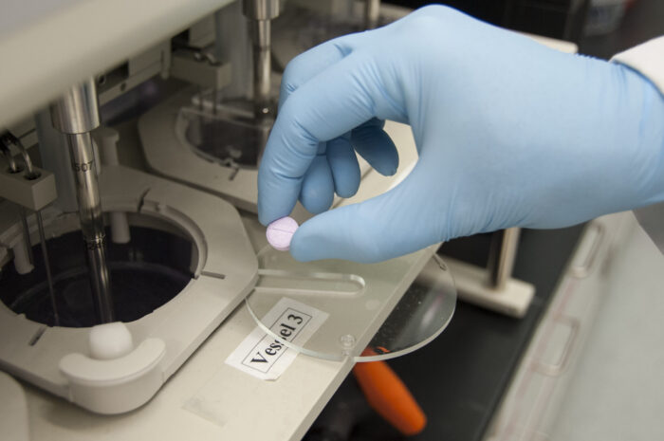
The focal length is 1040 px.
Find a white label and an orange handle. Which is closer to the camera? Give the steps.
White label: pixel (271, 348), depth ≈ 46.6 cm
Orange handle: pixel (390, 396), depth ≈ 70.7 cm
Comparison: 46.6 < 70.7
Answer: white label
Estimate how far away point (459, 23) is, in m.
0.462
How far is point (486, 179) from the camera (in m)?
0.452
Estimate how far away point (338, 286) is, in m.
0.498
